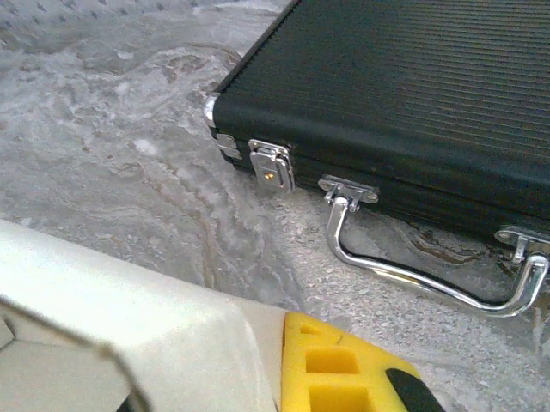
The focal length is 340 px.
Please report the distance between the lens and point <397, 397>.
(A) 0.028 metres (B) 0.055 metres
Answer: (B) 0.055 metres
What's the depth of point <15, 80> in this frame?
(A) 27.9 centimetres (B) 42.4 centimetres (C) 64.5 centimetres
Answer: (B) 42.4 centimetres
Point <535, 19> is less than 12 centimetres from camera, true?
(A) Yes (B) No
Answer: (B) No
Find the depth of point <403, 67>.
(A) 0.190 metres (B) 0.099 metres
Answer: (A) 0.190 metres
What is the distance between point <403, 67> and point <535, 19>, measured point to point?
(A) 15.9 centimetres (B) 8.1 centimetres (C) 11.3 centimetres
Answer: (B) 8.1 centimetres
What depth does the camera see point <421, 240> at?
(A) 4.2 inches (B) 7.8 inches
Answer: (B) 7.8 inches
